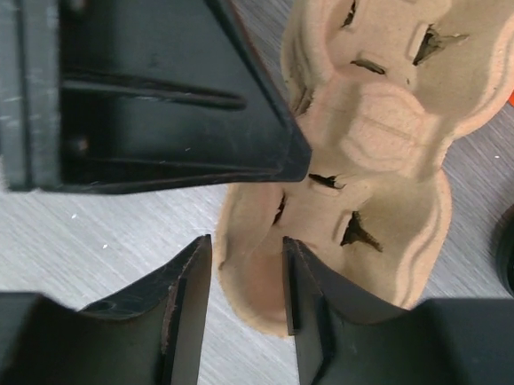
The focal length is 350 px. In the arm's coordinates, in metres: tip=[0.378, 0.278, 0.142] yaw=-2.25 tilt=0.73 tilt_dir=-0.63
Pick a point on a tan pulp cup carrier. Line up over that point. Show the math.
Tan pulp cup carrier: pixel (435, 90)
Where the gripper would land: (248, 244)
Gap right in the image ≈ 0.092 m
Gap up in the image ≈ 0.073 m
Image right, in the arm's axes = (cos(yaw), sin(yaw)) = (cos(-2.25), sin(-2.25)) = (-0.628, -0.778)
Image up, in the arm's axes = (-sin(yaw), cos(yaw)) = (0.778, -0.628)
Move = gap right × image right + gap up × image up = 0.092 × (-0.628, -0.778) + 0.073 × (0.778, -0.628) = (-0.001, -0.117) m
Target = tip + move = (0.378, 0.278) + (-0.001, -0.117) = (0.377, 0.161) m
Distance to move = √((-0.001)² + (-0.117)²) = 0.117 m
Lined up before moving (within 0.02 m)? 0.117 ≥ 0.02, so no
